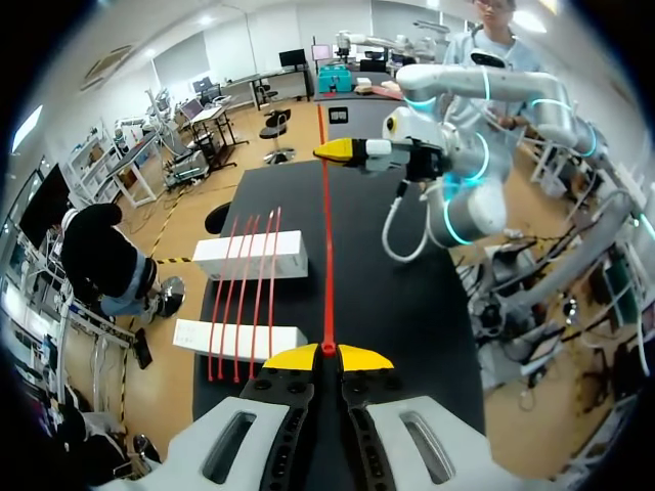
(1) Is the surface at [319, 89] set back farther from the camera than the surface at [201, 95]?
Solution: no
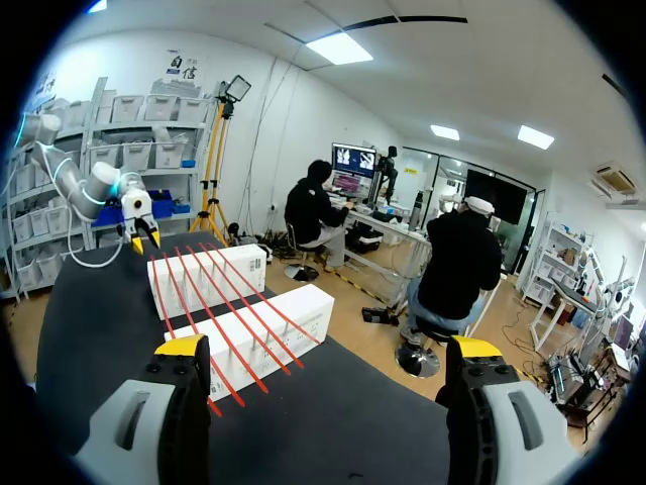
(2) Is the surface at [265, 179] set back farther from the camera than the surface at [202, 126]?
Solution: yes
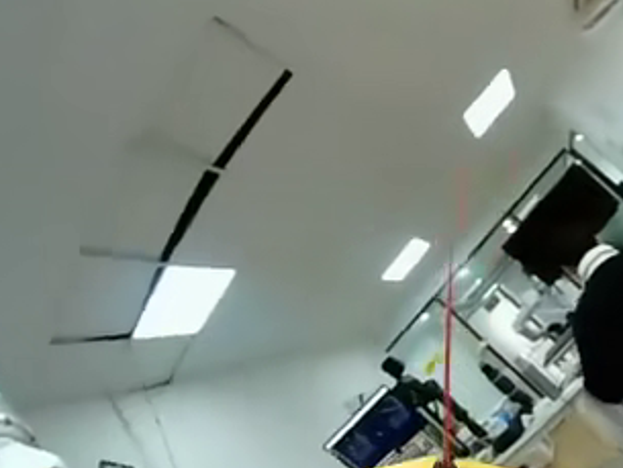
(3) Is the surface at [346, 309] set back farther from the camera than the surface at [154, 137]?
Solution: yes
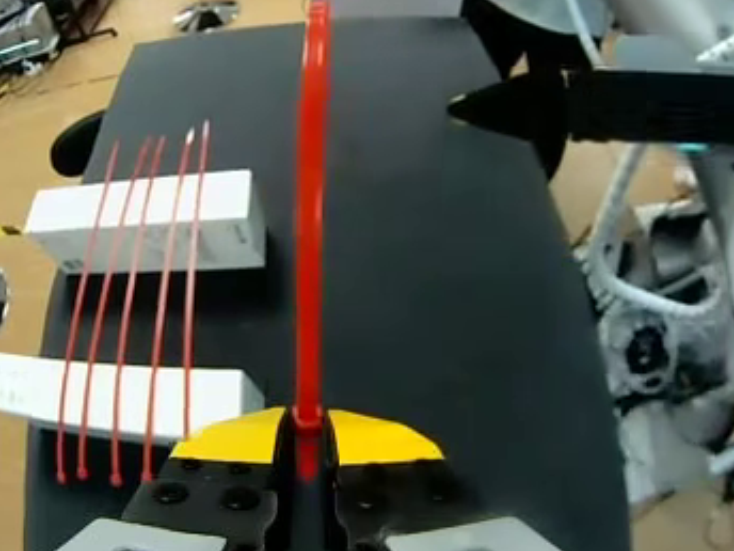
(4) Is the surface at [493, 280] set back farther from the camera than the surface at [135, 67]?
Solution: no
